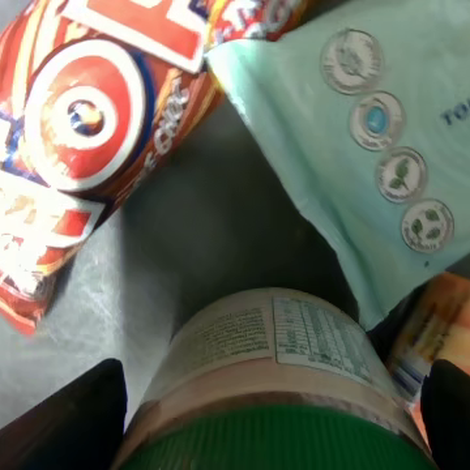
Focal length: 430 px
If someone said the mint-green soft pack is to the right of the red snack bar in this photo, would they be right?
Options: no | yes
yes
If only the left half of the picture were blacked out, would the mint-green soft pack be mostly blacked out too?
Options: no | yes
no
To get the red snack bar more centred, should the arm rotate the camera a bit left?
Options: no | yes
yes
